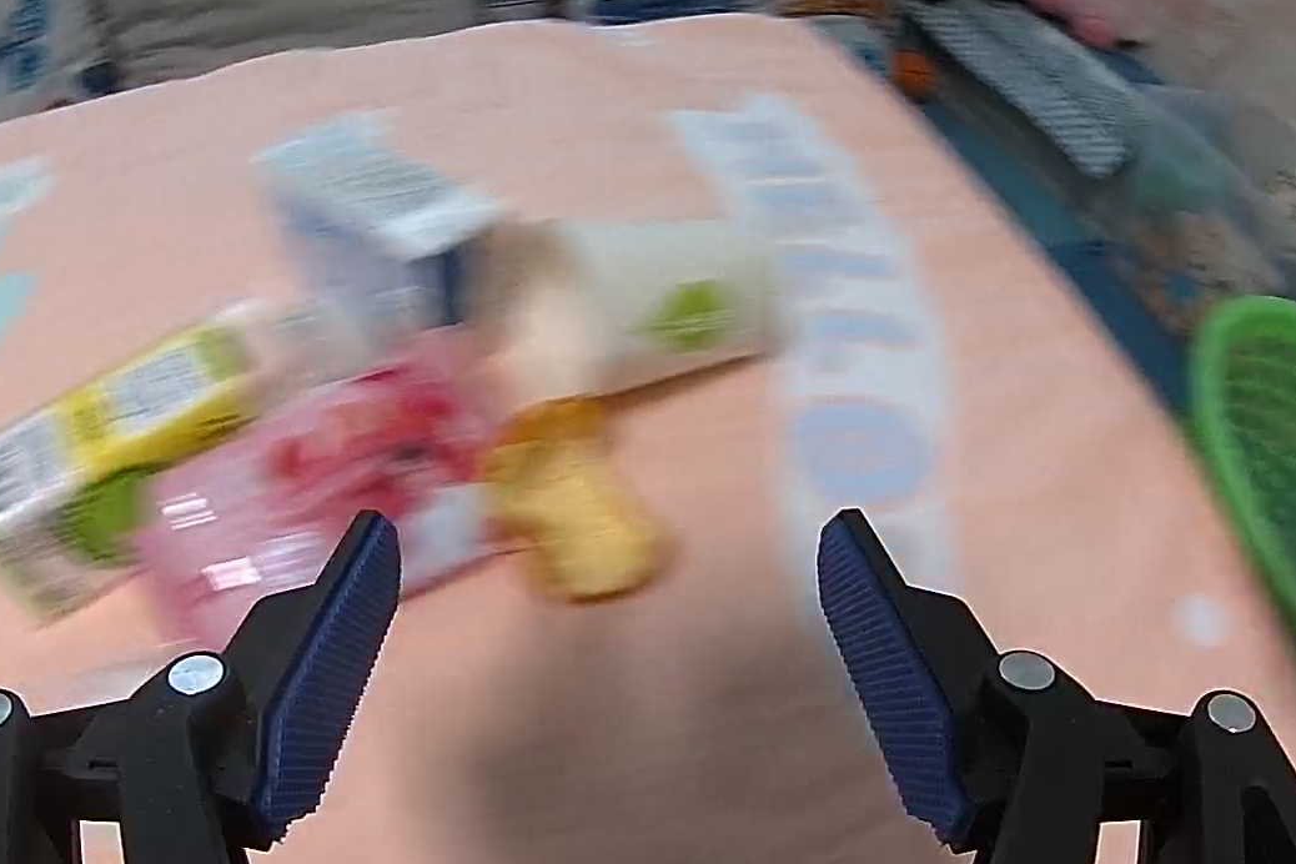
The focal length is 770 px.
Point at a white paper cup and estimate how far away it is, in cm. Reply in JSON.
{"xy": [602, 307], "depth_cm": 23.6}
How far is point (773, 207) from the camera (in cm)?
38.7
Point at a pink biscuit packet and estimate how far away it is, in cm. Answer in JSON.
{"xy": [247, 522], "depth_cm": 19.9}
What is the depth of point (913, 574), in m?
0.233
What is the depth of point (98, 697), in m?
0.182
